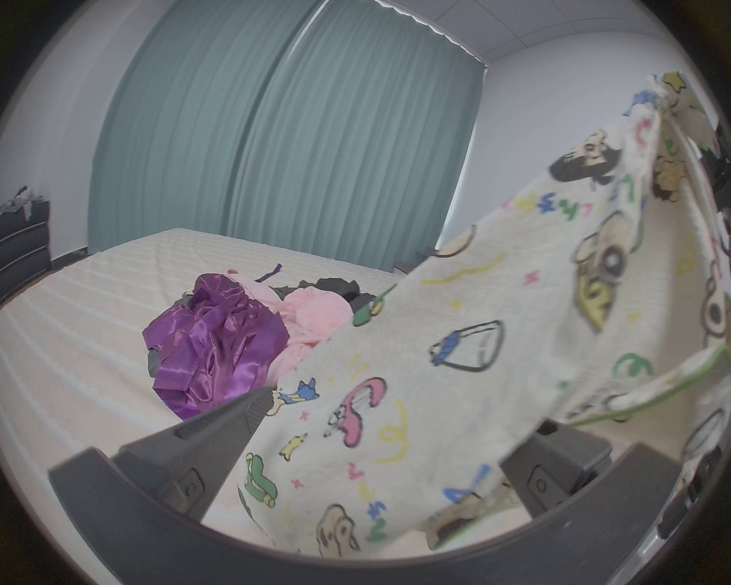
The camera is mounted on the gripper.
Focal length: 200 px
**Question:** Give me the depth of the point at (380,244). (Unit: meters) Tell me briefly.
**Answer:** Somewhere near 1.62m.

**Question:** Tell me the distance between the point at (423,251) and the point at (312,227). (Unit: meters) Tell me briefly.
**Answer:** Just about 1.02m.

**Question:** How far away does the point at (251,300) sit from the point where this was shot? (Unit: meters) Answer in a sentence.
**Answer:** It's 0.33m away.

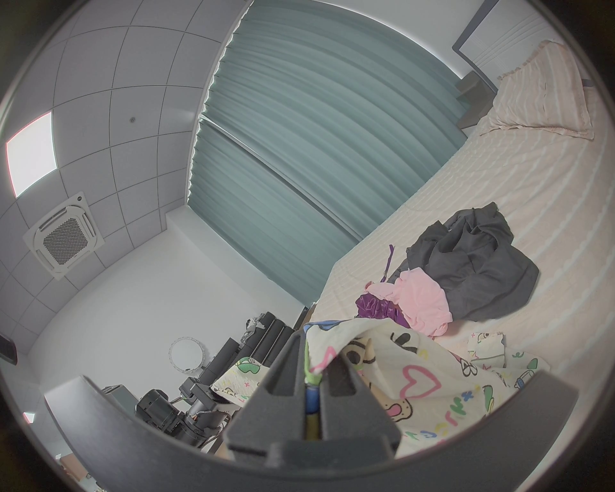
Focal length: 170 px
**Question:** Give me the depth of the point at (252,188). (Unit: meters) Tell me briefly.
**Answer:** Somewhere near 1.87m.

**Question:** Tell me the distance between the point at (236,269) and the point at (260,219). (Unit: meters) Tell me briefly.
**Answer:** Just about 0.91m.

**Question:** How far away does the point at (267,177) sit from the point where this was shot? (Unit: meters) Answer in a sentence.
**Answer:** It's 1.72m away.

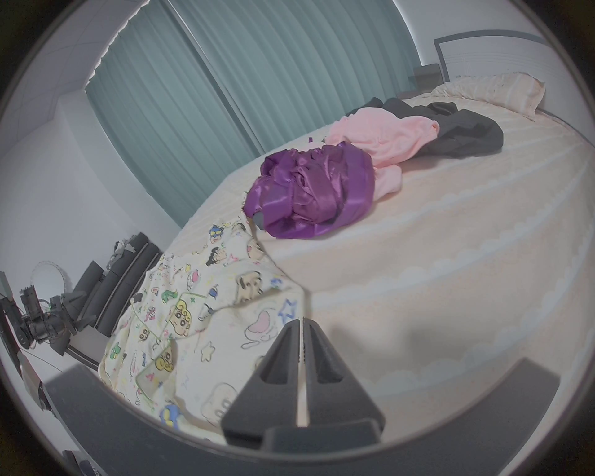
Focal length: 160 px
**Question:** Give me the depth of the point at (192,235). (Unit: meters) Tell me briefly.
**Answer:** Somewhere near 0.48m.

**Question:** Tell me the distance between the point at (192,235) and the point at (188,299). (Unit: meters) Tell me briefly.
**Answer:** Just about 0.36m.

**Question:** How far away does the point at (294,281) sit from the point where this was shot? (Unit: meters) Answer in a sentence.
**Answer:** It's 0.16m away.

